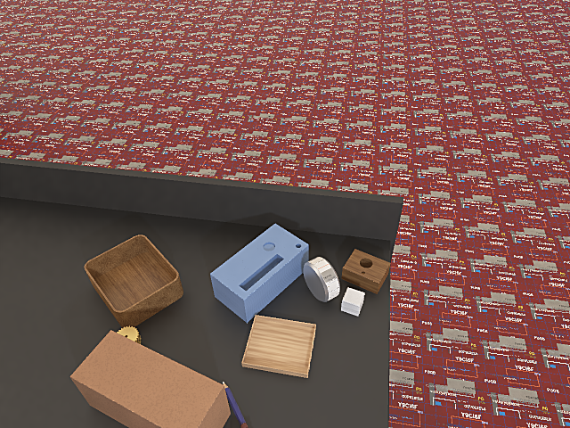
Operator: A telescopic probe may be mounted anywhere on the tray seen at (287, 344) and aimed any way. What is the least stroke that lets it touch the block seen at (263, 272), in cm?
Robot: 0.6
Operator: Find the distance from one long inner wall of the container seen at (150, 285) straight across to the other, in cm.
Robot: 13.0
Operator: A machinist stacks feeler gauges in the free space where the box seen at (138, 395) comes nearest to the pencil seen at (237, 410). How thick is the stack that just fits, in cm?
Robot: 0.5
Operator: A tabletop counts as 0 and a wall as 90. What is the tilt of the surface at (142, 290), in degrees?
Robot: 0
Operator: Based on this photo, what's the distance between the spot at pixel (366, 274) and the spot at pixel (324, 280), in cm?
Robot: 10.8
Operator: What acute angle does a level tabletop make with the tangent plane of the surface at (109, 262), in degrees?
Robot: 90
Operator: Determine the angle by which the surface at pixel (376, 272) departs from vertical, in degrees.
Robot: 90
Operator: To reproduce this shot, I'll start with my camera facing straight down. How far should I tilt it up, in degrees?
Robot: 47
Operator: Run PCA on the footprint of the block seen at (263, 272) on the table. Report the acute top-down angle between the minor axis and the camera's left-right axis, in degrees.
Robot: 43
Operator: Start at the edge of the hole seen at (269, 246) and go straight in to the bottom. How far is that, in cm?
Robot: 0.6
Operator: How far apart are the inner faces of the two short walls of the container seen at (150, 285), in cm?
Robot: 15.7
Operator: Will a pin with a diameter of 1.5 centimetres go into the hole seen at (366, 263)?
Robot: yes
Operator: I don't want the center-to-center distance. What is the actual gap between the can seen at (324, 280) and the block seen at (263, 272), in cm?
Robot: 1.6
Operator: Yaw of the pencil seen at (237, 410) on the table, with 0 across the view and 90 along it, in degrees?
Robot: 61
